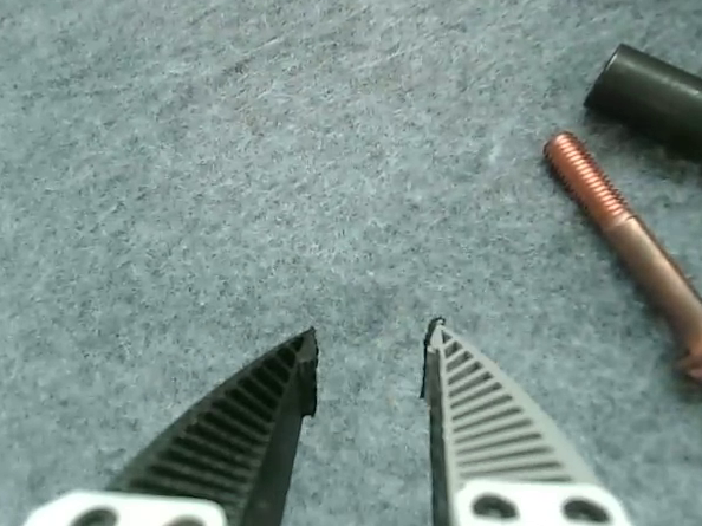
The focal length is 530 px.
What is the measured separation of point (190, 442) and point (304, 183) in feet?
0.31

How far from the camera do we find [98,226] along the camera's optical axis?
0.595 ft

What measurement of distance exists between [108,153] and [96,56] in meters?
0.04

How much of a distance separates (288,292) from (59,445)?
8.9 centimetres

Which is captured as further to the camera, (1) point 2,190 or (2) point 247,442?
(1) point 2,190

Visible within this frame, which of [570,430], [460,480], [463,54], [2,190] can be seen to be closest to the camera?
[460,480]

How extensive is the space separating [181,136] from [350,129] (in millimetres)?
58

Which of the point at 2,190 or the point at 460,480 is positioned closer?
the point at 460,480

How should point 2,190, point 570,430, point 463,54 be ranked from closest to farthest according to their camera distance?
1. point 570,430
2. point 463,54
3. point 2,190

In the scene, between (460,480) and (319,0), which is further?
(319,0)

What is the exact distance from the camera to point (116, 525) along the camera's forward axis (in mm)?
72

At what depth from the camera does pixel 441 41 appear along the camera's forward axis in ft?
0.54

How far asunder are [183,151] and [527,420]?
0.14 metres

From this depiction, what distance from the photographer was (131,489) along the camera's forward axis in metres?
0.08

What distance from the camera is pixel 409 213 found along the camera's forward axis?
0.521 ft

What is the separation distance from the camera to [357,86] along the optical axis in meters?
0.17

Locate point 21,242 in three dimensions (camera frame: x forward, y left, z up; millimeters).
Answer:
(187, 115, 7)

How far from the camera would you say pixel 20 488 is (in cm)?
17.1

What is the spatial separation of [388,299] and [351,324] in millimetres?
13

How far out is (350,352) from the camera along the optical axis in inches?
6.13

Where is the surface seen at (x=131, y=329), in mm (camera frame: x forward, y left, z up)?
(172, 71, -21)

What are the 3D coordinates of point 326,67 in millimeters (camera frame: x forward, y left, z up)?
(173, 8, 63)

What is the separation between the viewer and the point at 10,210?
0.19 meters
